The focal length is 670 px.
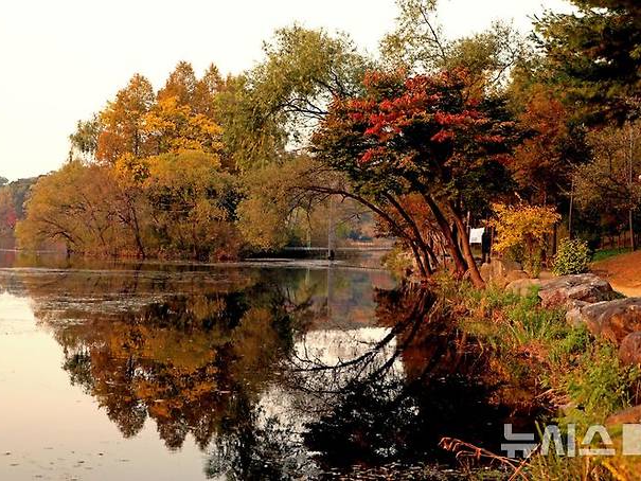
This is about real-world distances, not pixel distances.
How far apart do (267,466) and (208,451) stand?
102 cm

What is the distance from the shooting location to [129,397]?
465 inches

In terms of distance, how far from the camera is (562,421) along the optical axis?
897 centimetres

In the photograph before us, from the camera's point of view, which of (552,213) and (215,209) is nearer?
(552,213)

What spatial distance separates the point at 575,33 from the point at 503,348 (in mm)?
8102

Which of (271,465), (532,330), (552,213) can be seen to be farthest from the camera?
(552,213)

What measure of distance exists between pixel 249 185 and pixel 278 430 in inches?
1590

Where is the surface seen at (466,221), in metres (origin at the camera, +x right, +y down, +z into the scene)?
(8.55, -1.08, 39.21)

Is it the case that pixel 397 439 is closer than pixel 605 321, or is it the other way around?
pixel 397 439

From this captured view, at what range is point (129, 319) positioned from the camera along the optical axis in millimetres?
21286

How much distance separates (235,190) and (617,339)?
49.8m

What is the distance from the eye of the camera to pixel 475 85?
29.3 metres

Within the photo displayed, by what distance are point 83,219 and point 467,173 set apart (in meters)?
50.3

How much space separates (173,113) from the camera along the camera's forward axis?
65.2 metres

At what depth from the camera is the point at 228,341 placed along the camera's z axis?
1828 cm

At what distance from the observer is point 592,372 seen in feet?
33.4

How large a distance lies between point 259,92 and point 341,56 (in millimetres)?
4128

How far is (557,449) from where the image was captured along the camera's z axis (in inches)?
319

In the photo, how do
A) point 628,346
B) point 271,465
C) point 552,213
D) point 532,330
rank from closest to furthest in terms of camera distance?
point 271,465, point 628,346, point 532,330, point 552,213

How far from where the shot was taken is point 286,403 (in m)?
11.9

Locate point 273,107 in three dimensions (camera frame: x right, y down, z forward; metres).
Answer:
(-2.13, -6.09, 30.70)

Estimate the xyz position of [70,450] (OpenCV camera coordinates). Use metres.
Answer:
(-3.40, 2.86, 9.12)

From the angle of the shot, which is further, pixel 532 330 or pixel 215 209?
pixel 215 209
